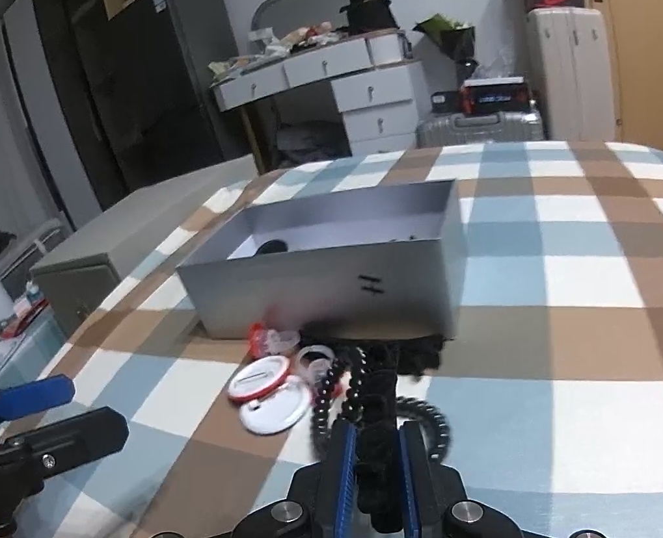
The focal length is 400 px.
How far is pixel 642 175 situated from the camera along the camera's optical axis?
0.35 meters

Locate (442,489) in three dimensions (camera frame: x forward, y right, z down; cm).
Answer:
(7.7, 2.4, 4.9)

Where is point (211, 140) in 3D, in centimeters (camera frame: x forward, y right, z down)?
(196.4, -63.4, -68.2)

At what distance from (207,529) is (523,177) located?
0.44 meters

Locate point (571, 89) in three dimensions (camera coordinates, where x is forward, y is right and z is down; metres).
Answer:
(1.234, 0.882, -0.736)

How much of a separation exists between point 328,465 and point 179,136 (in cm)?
224.4

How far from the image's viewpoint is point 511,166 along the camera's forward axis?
1.477 ft

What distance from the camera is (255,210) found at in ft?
1.12

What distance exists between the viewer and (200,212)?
1.983 feet

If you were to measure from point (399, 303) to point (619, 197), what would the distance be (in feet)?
0.91

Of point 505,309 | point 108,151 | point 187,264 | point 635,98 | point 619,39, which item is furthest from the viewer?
point 108,151

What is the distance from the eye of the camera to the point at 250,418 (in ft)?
0.67

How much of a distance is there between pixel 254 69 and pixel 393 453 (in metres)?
1.96

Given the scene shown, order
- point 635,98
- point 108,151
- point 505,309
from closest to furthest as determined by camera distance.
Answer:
point 505,309 → point 635,98 → point 108,151

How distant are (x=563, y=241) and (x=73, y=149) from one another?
3117mm

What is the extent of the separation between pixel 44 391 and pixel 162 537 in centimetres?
18.9

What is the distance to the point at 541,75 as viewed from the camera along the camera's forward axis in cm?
133.4

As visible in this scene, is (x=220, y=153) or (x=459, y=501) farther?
(x=220, y=153)

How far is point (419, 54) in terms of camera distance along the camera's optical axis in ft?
5.82

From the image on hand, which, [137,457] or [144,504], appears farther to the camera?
[137,457]

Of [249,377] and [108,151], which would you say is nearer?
[249,377]

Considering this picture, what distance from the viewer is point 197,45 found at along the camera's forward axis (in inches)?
71.13

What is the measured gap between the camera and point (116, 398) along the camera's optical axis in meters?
0.26
